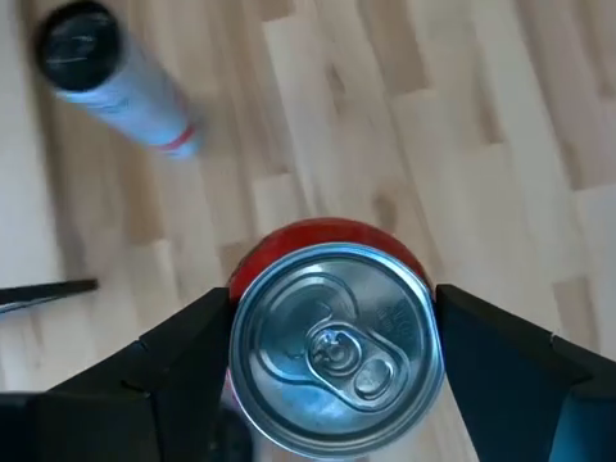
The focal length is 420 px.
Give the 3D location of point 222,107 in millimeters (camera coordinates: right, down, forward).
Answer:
(-80, -115, 386)

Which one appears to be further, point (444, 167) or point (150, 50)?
point (150, 50)

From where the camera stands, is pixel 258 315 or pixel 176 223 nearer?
pixel 258 315

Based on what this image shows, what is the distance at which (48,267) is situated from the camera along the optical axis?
1.096 ft

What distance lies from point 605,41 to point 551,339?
1.327ft

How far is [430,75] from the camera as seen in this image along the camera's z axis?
374 millimetres

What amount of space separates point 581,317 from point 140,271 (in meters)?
0.382

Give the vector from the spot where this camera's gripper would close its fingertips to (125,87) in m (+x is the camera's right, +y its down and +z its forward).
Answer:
(-0.114, -0.104, 0.129)

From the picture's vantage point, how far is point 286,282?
0.097 meters

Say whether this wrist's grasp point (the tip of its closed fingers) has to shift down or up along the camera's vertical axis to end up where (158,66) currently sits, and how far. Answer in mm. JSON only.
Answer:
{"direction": "up", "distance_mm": 127}

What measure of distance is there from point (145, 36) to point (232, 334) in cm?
39.5

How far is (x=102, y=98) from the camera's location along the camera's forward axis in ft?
0.776

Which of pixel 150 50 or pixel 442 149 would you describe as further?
pixel 150 50

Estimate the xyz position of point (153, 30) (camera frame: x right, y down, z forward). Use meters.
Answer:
(-0.151, -0.195, 0.399)

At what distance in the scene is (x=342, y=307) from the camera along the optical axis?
98 mm

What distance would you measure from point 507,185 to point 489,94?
82 mm

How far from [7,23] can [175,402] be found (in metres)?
0.438

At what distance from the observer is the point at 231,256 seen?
0.371 metres

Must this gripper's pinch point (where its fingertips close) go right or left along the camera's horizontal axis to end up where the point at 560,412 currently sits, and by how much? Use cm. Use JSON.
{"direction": "right", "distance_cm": 3.1}

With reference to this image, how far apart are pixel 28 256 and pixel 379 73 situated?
34.1 cm

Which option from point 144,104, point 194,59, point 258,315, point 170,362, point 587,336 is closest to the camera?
point 170,362

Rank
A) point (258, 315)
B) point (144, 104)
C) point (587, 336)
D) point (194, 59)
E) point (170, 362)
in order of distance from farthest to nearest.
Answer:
point (194, 59) > point (587, 336) > point (144, 104) > point (258, 315) > point (170, 362)

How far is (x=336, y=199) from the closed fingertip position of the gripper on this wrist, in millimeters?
264

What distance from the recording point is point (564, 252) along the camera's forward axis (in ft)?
1.153

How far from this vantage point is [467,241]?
0.358 meters

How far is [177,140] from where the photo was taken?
1.094 ft

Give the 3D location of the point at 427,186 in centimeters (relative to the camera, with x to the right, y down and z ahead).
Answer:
(10.4, -3.8, 36.5)
